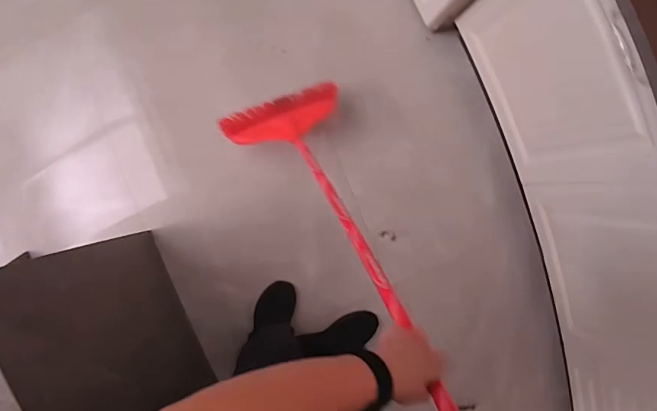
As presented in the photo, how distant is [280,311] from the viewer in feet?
4.310

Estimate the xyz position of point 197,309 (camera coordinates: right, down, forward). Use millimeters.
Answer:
(-367, 286, 1253)

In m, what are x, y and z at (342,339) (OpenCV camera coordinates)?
(0.044, 0.395, 1.355)

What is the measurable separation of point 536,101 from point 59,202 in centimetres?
138.9

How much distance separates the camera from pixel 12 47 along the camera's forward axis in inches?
46.67

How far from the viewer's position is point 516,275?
4.664 ft

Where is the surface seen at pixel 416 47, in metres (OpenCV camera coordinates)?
(0.279, -0.500, 1.401)

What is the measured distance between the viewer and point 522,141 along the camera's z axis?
1229 millimetres

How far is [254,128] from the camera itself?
117.0 cm

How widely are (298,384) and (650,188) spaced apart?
817 millimetres

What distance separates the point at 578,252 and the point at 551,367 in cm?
51.0

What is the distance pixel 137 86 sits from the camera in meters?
1.292

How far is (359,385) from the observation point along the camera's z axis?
16.97 inches

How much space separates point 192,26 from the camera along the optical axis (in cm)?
129.6

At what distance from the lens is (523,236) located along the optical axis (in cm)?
139.0
